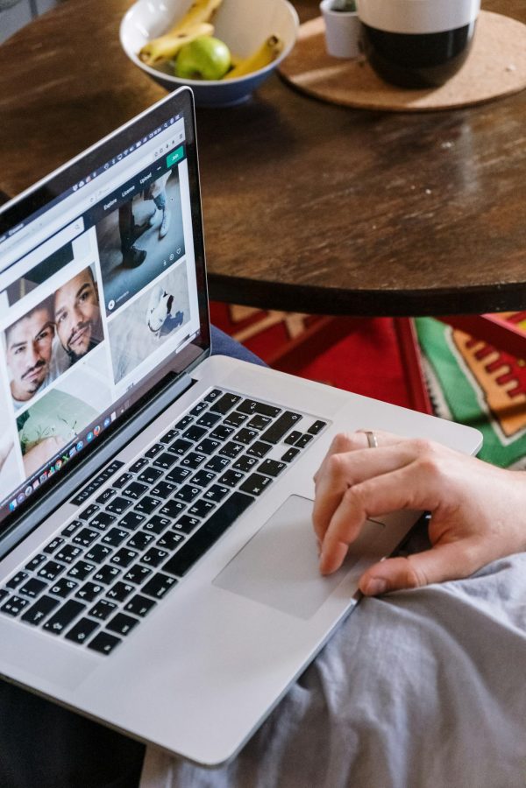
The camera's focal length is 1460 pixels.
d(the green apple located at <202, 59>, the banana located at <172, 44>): 6 cm
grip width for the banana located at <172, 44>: 3 cm
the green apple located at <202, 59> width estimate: 7 cm
